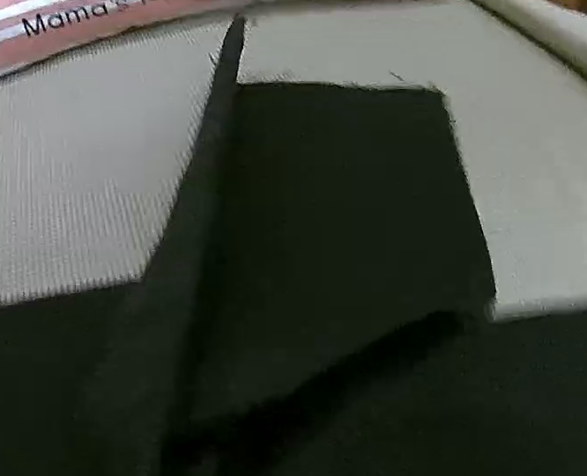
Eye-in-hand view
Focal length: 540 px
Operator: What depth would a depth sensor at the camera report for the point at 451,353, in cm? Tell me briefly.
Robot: Somewhere near 21.0 cm.
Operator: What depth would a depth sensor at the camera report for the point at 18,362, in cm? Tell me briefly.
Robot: Somewhere near 20.1 cm.
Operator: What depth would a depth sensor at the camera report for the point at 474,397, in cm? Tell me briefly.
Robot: Somewhere near 19.6 cm.
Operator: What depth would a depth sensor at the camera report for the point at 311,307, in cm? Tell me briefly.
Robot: Somewhere near 21.0 cm.
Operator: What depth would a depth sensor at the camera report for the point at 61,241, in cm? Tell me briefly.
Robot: Somewhere near 25.8 cm.
